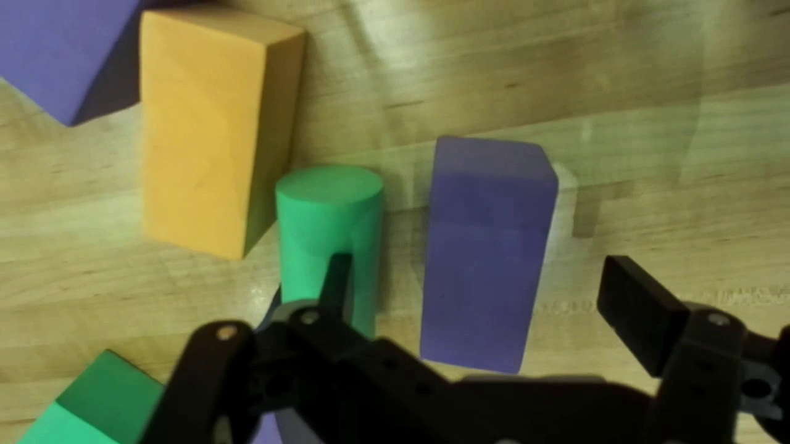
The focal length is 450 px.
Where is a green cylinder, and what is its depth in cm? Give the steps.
Pixel: (330, 222)
Opposite edges: (279, 245), (379, 252)
Size in the image = √((379 - 279)² + (252 - 245)²) = 100 px
Actual size ≈ 3.5 cm
Distance = focal length · actual size / size in the image = 450 · 3.5 / 100 = 15.8 cm
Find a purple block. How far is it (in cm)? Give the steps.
Pixel: (488, 251)
Opposite edges: (426, 246), (542, 261)
Size in the image = √((542 - 426)² + (261 - 246)²) = 117 px
Actual size ≈ 3.5 cm
Distance = focal length · actual size / size in the image = 450 · 3.5 / 117 = 13.5 cm
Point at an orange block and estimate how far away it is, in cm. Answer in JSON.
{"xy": [203, 129], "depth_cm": 13.8}
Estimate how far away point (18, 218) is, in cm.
21.2
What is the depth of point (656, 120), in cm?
15.6
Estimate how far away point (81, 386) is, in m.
0.218
